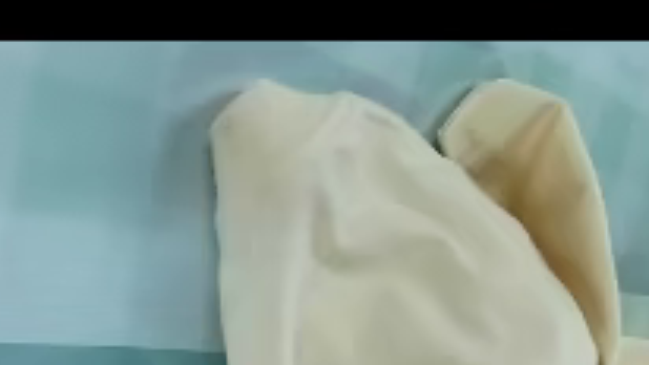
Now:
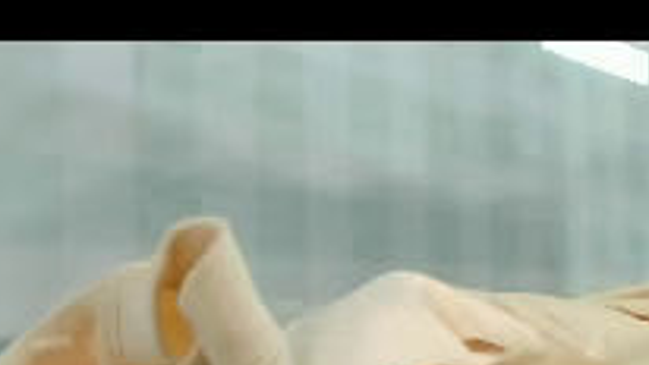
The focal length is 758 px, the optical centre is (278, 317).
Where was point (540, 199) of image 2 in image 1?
out of view
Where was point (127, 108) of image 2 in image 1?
[412, 85]
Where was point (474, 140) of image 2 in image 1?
out of view
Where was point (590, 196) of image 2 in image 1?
out of view
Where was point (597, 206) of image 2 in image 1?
out of view
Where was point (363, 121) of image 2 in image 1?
[614, 132]
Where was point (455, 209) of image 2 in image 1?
out of view
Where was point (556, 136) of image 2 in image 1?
out of view
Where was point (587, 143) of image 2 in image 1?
out of view
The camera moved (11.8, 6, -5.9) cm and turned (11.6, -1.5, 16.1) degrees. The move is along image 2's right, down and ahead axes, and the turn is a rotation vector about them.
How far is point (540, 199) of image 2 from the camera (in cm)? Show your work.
Match in image 1: out of view, so can't triangulate
Depth ≈ 62.4 cm
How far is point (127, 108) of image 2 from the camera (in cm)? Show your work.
Match in image 1: (412, 85)
Lens distortion: small
Corrected for the turn = (412, 85) rotated by (-11.6, 1.5, -16.1) degrees = (380, 213)
Shift in x = 380 − 127 = 253 px
Pixels from centre = 380 − 278 = 102 px
Depth = (focal length × move right − pixels from centre × move ahead) / shift = (758 × 11.8 − 102 × (-5.9)) / 253 = (8944.4 − (-601.8)) / 253 = 9546.2 / 253 = 37.7 cm
